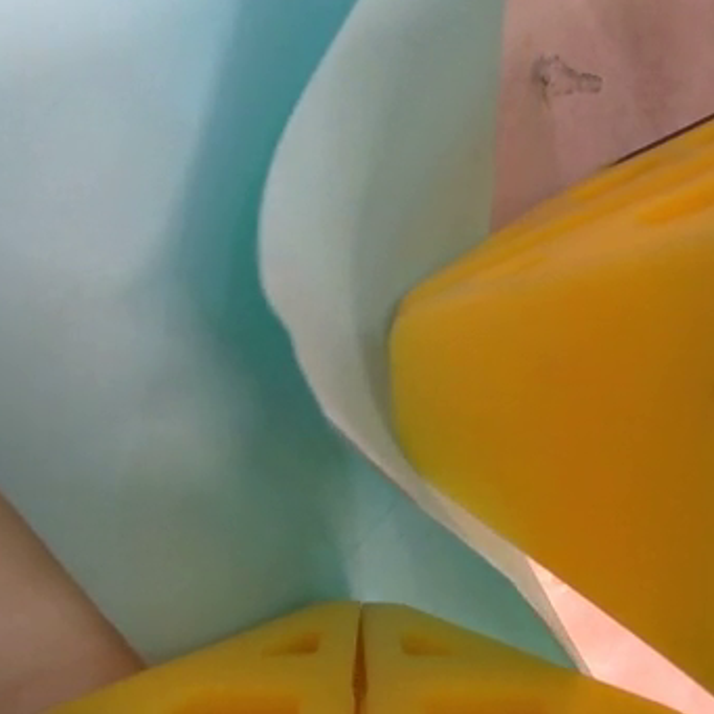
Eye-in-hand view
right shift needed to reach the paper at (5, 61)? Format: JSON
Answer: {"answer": false}
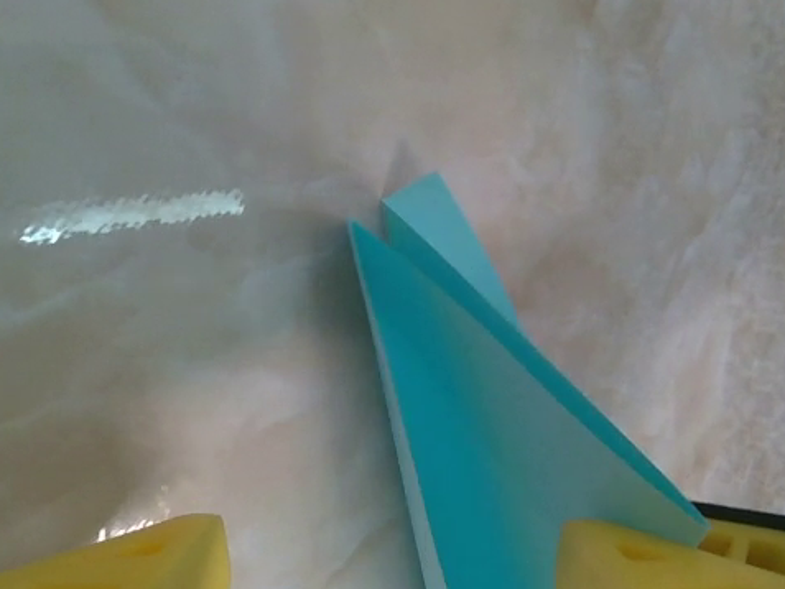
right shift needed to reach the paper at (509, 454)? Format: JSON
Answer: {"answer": true}
